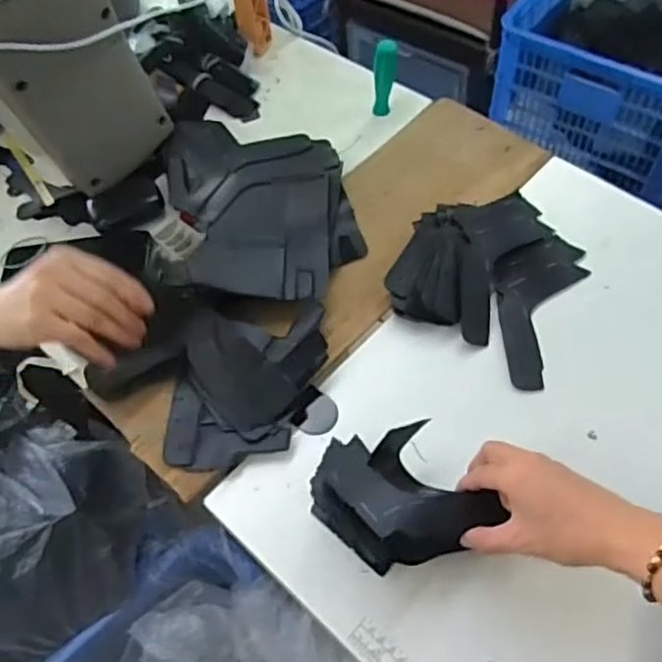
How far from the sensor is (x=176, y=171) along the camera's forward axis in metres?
0.752

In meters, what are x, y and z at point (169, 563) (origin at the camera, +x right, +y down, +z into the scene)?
(-0.184, 0.265, 0.741)

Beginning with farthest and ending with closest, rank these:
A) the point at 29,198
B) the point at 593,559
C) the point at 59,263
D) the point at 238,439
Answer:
the point at 29,198, the point at 238,439, the point at 59,263, the point at 593,559

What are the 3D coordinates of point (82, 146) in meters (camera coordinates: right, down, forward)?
(-0.270, -0.200, 0.705)

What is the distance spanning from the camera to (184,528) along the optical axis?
763mm

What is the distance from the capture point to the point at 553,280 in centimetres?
66.8

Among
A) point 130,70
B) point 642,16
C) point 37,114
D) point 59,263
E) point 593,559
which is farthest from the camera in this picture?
point 642,16

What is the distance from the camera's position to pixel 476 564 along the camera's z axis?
1.735ft

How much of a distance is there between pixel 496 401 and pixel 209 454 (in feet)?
0.873

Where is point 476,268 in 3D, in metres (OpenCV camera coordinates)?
(0.145, -0.062, 0.645)

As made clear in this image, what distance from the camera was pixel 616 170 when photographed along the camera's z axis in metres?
1.379

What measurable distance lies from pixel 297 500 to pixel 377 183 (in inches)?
15.13

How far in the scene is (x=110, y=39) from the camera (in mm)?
658

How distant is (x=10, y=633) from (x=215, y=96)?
67.1 centimetres

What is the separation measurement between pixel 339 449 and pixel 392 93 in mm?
516

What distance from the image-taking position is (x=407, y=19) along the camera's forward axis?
5.105 feet

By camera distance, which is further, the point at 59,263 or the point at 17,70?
the point at 17,70

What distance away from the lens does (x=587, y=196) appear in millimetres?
688

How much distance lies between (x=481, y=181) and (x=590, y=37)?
1.120 metres

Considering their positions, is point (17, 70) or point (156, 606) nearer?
point (17, 70)

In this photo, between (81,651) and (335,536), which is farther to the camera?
(81,651)

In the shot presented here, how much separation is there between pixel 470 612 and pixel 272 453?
0.209 meters

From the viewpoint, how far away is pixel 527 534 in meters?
0.432
